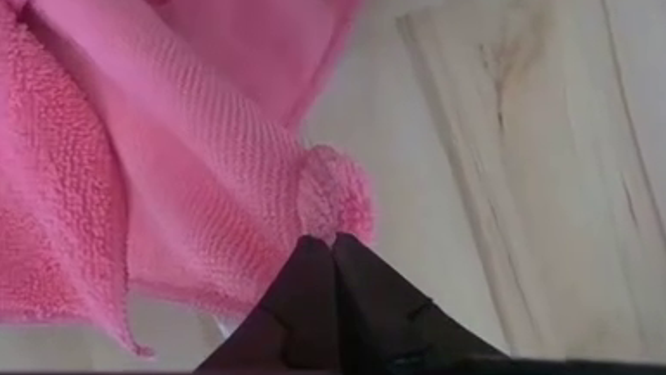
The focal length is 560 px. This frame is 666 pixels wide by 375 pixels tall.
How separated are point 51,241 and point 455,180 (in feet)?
0.49

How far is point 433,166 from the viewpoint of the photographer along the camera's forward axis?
0.22 metres

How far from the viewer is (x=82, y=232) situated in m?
0.17

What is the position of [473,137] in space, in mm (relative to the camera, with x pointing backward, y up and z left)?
(-223, 20, -53)

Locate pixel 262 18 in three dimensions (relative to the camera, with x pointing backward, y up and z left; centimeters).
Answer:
(-20.2, 6.2, 2.6)

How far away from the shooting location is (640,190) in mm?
234

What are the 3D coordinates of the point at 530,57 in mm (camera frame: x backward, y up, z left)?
(-224, 50, -75)

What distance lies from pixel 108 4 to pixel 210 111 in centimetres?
5.3

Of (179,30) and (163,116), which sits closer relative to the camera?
(163,116)

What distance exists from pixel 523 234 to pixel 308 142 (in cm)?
9.1

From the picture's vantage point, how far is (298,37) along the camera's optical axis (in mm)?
205

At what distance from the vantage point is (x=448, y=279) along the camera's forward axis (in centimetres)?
22.7

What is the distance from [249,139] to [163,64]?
0.04 metres

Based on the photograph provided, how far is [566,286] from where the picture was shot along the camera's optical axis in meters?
0.23

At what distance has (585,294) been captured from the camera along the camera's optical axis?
234mm

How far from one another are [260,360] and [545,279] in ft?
0.64

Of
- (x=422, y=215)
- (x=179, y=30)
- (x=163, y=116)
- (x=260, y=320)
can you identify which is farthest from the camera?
(x=422, y=215)

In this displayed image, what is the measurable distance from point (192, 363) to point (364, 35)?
0.14 meters

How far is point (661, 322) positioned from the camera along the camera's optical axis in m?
0.24

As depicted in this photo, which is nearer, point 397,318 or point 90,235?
point 397,318

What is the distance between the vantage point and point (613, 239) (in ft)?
0.77

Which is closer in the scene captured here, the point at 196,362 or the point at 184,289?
the point at 184,289

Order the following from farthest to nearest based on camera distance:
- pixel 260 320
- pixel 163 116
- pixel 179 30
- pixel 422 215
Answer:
pixel 422 215
pixel 179 30
pixel 163 116
pixel 260 320
